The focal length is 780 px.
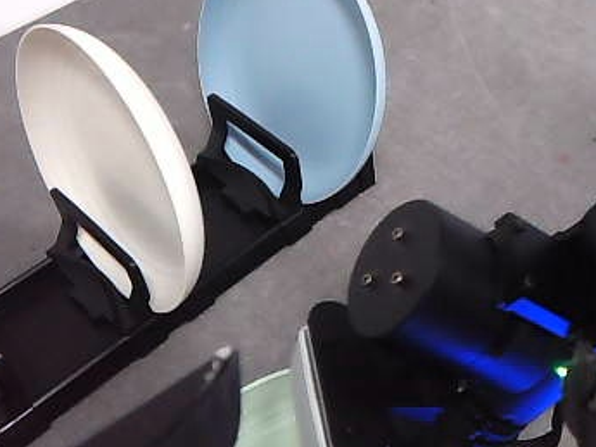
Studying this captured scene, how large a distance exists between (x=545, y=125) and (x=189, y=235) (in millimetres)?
356

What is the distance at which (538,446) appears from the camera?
375 millimetres

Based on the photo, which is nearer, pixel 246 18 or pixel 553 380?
pixel 553 380

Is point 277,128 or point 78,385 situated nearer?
point 78,385

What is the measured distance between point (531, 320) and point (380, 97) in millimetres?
280

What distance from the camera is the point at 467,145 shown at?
673mm

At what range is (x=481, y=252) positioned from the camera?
0.30 m

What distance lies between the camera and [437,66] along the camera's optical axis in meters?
0.75

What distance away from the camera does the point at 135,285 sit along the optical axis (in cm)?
54.5

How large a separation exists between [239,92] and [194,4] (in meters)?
0.24

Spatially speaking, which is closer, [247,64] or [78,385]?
[78,385]

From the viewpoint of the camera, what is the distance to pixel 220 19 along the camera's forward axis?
654 mm

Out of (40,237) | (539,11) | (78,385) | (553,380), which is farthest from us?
(539,11)

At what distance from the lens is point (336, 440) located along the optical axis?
33.5cm

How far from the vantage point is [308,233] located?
0.63 metres

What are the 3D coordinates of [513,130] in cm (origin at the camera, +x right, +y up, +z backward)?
(19.1, 8.3, -67.8)

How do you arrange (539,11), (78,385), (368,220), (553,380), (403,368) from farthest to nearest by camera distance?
(539,11)
(368,220)
(78,385)
(403,368)
(553,380)

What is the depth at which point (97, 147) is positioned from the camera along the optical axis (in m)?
0.58

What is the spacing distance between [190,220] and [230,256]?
12.1cm

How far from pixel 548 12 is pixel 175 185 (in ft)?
1.62

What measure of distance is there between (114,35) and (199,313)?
383mm

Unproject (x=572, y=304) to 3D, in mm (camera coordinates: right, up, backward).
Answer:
(113, -34, -313)

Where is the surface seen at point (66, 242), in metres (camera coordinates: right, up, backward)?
(-0.170, -0.014, -0.615)
